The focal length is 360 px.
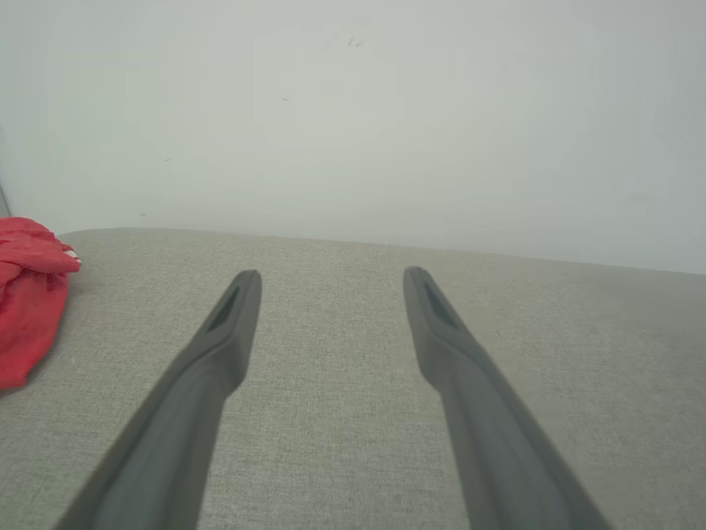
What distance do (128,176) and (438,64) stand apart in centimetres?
56.9

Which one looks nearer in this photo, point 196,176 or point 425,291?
point 425,291

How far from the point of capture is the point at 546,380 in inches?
11.45

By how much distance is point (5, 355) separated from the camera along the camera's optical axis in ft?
0.779

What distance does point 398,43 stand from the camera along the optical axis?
533 mm

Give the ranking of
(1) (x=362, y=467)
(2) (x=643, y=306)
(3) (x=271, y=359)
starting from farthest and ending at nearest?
(2) (x=643, y=306)
(3) (x=271, y=359)
(1) (x=362, y=467)

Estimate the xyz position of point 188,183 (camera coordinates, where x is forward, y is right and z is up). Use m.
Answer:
(0.644, -0.296, 0.148)

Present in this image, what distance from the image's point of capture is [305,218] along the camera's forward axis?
2.208 feet

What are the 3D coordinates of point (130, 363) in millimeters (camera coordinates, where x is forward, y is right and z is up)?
(271, -168, -75)

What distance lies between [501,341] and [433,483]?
15.4 cm

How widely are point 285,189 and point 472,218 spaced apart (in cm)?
34.9

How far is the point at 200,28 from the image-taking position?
52.3 centimetres

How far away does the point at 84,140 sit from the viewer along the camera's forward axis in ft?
1.987

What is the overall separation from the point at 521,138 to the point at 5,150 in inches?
36.07

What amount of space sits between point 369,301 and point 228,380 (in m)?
0.286

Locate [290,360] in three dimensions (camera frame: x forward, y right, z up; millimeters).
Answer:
(287, -49, -75)

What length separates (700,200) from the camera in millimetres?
651

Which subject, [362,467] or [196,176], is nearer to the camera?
[362,467]

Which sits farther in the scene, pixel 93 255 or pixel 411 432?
pixel 93 255

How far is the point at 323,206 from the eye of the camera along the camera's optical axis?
2.168 feet

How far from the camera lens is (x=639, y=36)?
52.3cm

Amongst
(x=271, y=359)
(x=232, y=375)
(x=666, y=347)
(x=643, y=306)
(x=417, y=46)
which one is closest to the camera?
(x=232, y=375)

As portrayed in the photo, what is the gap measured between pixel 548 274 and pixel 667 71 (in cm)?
42.0
